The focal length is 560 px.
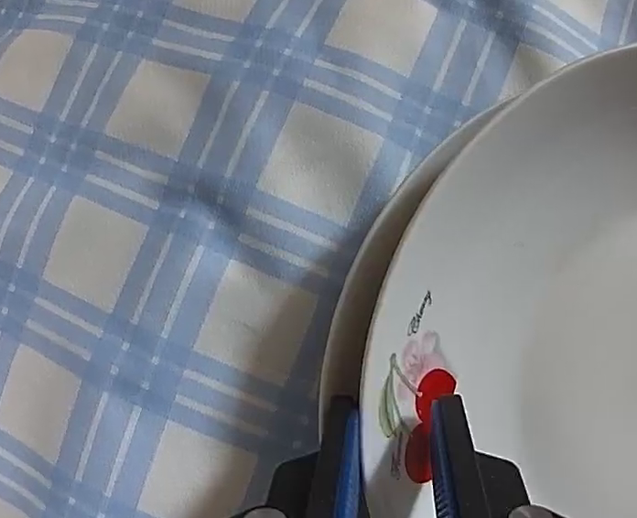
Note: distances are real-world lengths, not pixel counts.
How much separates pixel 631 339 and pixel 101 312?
0.500 ft

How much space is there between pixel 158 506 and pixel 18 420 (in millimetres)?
52

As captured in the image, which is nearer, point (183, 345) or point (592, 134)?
point (592, 134)

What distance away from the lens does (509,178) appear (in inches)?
5.04

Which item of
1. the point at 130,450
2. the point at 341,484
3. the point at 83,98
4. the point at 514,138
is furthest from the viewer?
the point at 83,98

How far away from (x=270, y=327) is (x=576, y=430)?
0.089 metres

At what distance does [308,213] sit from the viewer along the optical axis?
16.2cm

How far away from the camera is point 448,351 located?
5.15 inches

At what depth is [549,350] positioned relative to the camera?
0.137m

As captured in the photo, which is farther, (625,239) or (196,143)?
(196,143)

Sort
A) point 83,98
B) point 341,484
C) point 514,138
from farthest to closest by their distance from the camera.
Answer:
point 83,98 → point 514,138 → point 341,484

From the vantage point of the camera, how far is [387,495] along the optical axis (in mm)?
113

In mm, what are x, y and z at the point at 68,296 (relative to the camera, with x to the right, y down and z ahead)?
(-78, 11, 162)

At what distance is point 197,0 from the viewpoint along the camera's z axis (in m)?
0.176

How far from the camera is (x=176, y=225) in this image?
16.4cm

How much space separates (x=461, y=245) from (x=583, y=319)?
1.67 inches

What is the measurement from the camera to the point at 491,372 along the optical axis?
0.135m

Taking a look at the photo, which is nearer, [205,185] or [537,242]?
[537,242]

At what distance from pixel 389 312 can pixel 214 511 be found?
0.081m

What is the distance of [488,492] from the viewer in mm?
84

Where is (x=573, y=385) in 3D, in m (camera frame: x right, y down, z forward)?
(0.066, 0.034, 0.135)

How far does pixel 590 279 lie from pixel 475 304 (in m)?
0.035

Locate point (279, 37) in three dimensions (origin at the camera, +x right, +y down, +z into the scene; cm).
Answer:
(-1.4, -7.0, 17.0)
